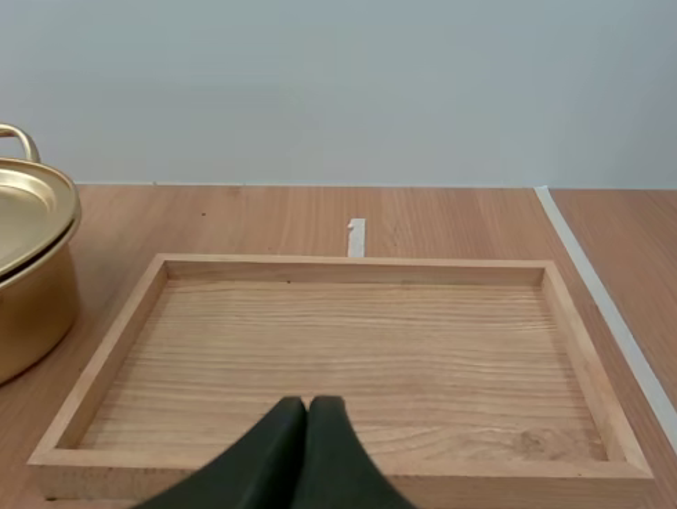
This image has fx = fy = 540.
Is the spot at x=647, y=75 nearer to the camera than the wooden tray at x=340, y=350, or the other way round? The wooden tray at x=340, y=350 is nearer the lens.
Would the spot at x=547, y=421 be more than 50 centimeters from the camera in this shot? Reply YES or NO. NO
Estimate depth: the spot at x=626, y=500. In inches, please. It's about 8 inches away.
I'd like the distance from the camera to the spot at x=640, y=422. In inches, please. Somewhere near 10 inches.
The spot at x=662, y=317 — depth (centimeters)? Somewhere near 32 centimeters.
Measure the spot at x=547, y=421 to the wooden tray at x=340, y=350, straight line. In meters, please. It comes to 0.11 meters.
